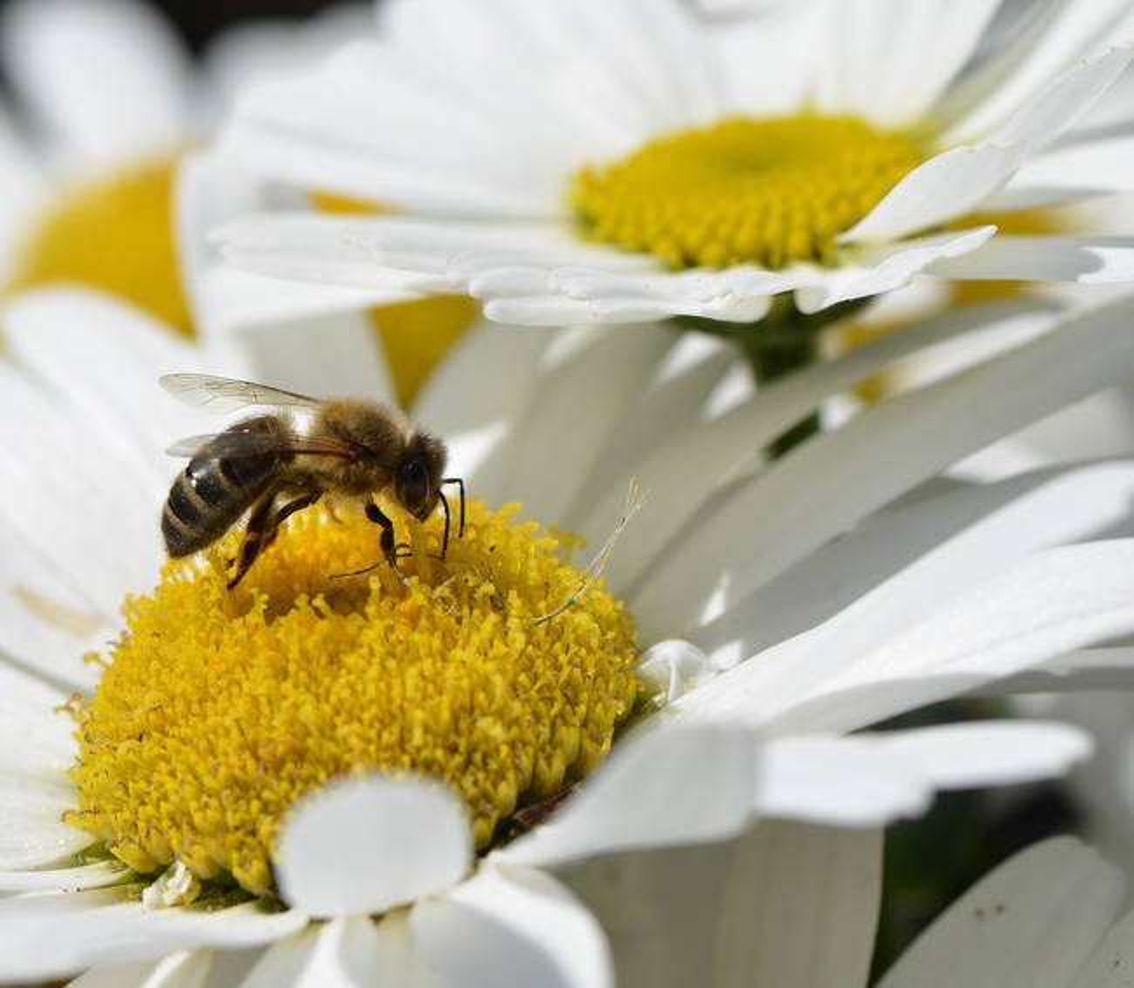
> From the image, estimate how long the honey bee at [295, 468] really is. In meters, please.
0.013m
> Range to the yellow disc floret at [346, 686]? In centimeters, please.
10.3cm
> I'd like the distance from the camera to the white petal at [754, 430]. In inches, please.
4.6in
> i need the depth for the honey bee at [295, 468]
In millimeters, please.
110mm
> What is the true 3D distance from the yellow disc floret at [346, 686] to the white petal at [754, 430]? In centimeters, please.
2.4cm
